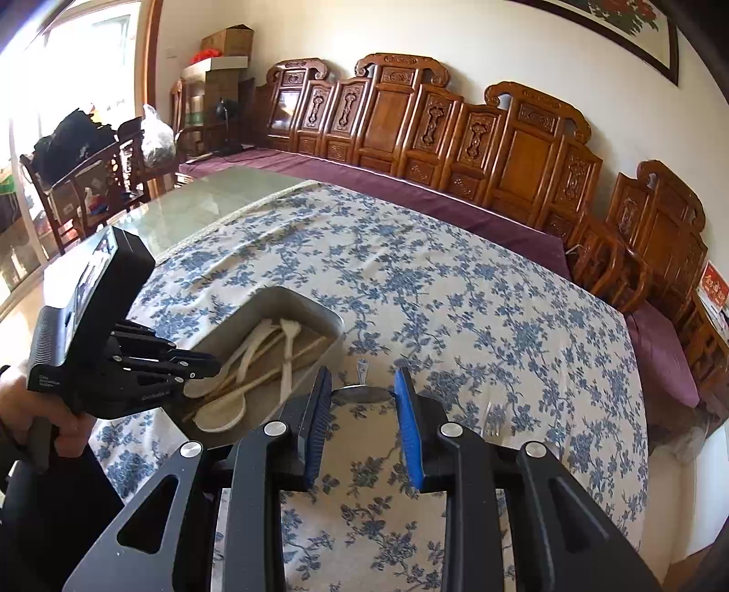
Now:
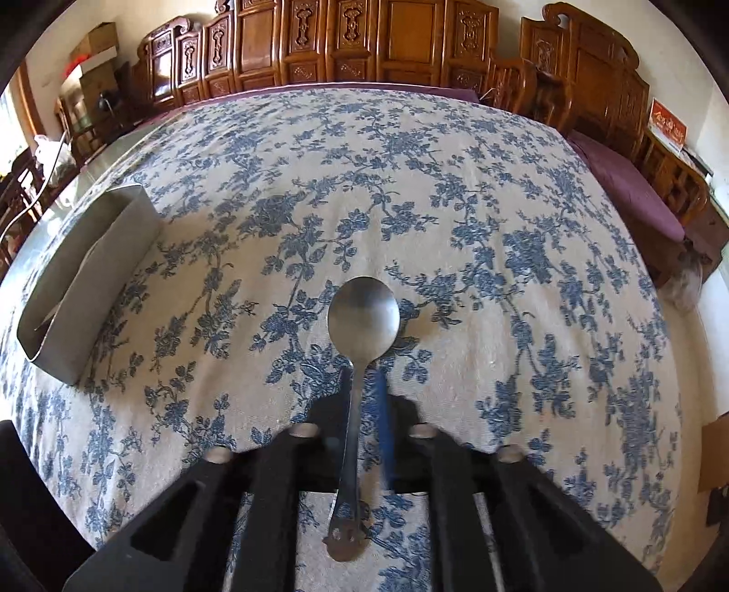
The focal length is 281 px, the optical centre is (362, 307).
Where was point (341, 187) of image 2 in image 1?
[488, 380]
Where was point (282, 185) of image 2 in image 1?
[448, 361]
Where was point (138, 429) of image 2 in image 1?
[331, 533]
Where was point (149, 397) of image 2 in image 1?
[346, 513]
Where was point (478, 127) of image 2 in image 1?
[572, 320]
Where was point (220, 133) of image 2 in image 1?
[374, 249]
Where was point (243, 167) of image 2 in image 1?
[411, 320]
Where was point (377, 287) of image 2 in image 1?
hidden
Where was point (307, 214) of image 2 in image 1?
[468, 400]
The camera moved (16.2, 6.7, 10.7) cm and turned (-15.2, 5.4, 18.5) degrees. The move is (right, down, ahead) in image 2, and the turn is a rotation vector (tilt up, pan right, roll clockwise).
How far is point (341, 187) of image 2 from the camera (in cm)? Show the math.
Match in image 1: (488, 380)
Lens distortion: too large to triangulate
Depth ≈ 25.3 cm
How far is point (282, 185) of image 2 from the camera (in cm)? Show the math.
Match in image 1: (448, 361)
Lens distortion: too large to triangulate
Depth ≈ 26.0 cm
